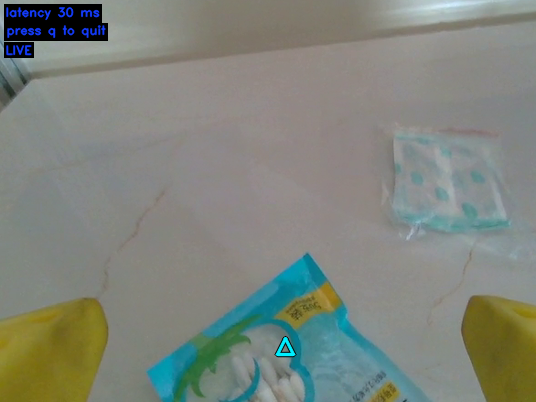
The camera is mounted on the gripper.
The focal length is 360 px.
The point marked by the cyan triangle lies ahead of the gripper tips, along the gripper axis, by 4.2 cm.
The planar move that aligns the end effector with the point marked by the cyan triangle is 0.2 cm right and 6.2 cm down.
